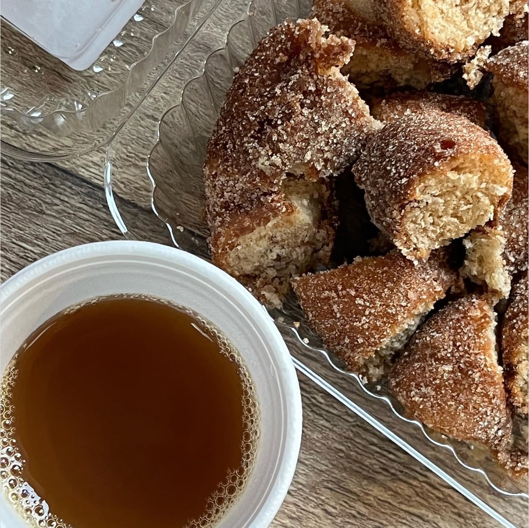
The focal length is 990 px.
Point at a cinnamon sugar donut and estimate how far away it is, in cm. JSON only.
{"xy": [282, 155], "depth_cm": 27.0}
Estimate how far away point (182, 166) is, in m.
0.302
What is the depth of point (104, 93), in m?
0.320
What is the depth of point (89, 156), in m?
0.309
